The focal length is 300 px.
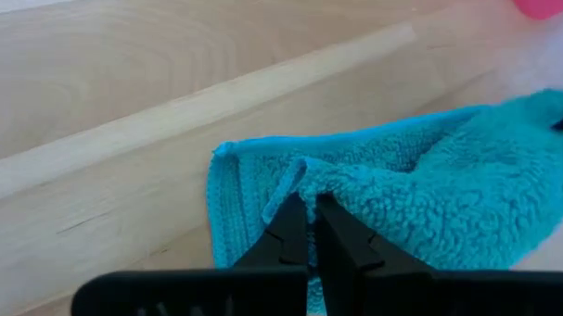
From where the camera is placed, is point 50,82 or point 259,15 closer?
point 50,82

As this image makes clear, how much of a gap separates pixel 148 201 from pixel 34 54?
5.1 centimetres

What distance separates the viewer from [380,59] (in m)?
0.120

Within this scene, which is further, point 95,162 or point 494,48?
point 494,48

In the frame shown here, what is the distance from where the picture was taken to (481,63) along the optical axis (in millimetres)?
140

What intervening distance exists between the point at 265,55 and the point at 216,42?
0.017 meters

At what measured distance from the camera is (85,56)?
0.086 meters

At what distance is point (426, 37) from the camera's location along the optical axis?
0.131m

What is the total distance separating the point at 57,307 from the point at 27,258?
0.56 inches

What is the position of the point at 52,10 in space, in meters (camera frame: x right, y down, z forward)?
(-0.065, -0.042, 0.085)

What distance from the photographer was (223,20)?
0.101 m

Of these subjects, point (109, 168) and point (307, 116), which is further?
point (307, 116)

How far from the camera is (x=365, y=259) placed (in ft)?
0.203

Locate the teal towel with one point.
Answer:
(427, 195)

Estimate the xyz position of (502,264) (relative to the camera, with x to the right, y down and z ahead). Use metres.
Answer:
(0.077, 0.037, 0.103)

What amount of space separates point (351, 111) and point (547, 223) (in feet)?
0.265

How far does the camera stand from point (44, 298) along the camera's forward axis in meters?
0.073

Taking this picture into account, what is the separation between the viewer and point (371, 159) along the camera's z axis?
0.113 metres
